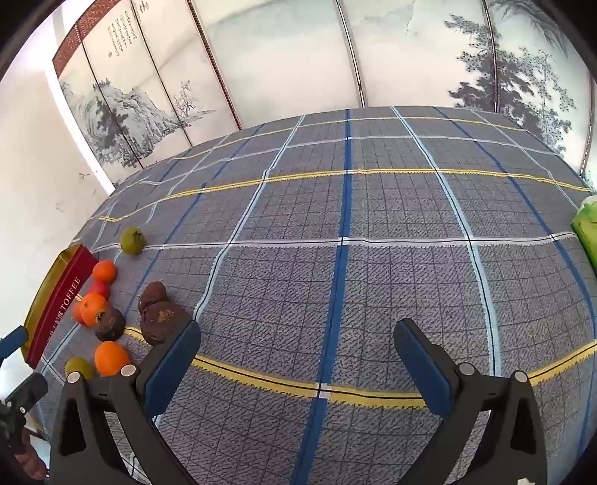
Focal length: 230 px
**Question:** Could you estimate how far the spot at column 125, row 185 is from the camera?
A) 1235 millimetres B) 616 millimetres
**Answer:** B

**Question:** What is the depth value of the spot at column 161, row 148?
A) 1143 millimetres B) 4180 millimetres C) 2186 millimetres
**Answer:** A

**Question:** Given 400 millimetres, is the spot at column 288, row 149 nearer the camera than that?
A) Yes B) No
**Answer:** A

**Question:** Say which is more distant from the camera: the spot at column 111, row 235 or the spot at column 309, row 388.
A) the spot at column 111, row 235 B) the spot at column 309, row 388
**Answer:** A

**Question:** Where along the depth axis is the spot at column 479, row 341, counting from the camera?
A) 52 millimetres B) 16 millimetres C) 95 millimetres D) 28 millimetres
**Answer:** C

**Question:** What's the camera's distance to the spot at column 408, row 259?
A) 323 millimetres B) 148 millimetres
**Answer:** B

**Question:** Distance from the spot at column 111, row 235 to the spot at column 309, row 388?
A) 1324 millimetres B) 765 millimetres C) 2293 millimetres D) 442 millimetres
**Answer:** D

